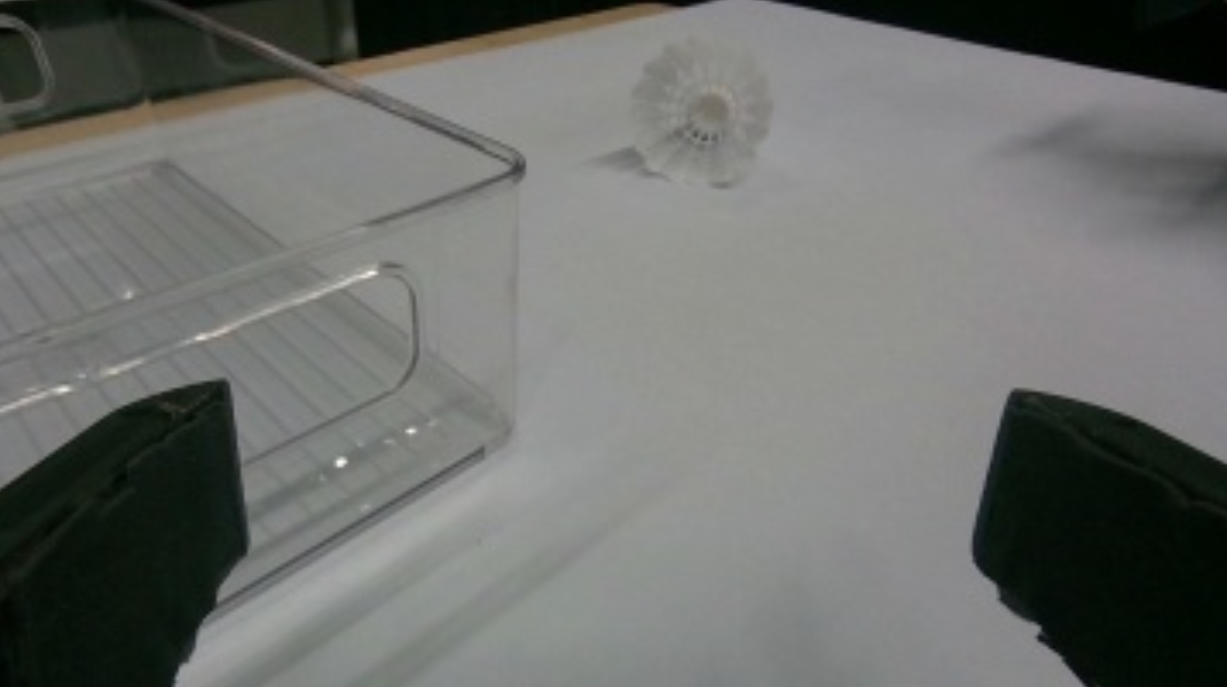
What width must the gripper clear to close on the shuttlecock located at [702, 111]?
Approximately 6.0 cm
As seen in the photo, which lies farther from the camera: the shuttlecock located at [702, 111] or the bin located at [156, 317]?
The shuttlecock
